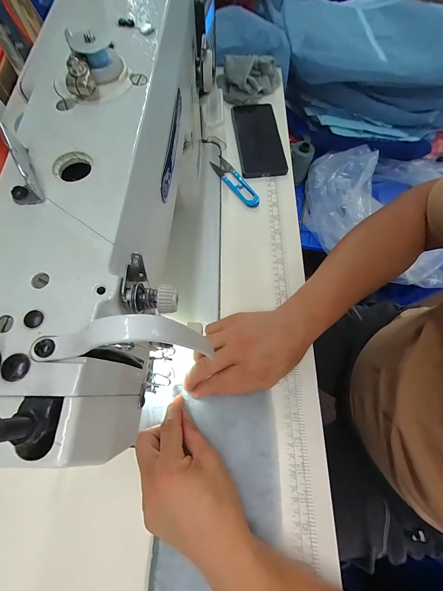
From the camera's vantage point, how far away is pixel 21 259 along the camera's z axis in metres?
0.121

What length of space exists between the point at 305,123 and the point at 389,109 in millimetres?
225

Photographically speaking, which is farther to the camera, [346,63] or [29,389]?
[346,63]

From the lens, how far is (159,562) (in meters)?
0.236

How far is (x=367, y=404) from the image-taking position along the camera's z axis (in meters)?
0.388

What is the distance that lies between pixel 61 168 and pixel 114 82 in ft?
0.240

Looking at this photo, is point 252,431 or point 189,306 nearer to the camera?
point 252,431

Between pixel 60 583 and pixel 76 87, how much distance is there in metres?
0.584

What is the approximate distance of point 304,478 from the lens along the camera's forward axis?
0.275m

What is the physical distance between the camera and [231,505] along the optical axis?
0.220 meters

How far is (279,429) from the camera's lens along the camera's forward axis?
11.56 inches

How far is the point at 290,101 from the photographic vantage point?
74.6cm

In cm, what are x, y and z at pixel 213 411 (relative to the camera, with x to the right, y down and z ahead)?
(-0.8, 13.1, 28.5)

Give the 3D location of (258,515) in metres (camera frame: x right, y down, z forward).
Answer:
(0.036, 0.217, 0.250)

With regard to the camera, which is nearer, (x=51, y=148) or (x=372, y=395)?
(x=51, y=148)

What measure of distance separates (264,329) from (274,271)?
11.7 cm

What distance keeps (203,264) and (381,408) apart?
32.4 centimetres

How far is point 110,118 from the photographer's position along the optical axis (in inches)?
6.19

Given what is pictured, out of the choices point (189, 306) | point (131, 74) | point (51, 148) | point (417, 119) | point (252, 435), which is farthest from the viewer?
point (417, 119)

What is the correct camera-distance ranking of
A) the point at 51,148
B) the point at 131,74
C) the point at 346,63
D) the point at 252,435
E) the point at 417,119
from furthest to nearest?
the point at 417,119 → the point at 346,63 → the point at 252,435 → the point at 131,74 → the point at 51,148

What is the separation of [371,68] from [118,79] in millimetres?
780

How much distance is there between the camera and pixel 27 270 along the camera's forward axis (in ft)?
0.391

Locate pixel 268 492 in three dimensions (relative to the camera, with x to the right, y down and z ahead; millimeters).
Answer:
(47, 199, 255)
